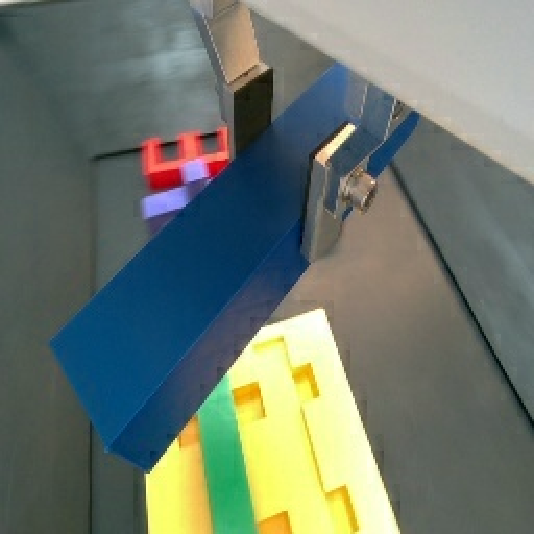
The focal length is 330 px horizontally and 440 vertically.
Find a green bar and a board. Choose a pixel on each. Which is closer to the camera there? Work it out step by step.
Green bar: pixel (217, 470), depth ≈ 30.4 cm
Board: pixel (345, 449), depth ≈ 34.2 cm
Compare the depths: 30.4 < 34.2
Closer: green bar
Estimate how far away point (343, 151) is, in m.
0.119
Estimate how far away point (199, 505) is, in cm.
31.4
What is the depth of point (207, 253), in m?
0.131
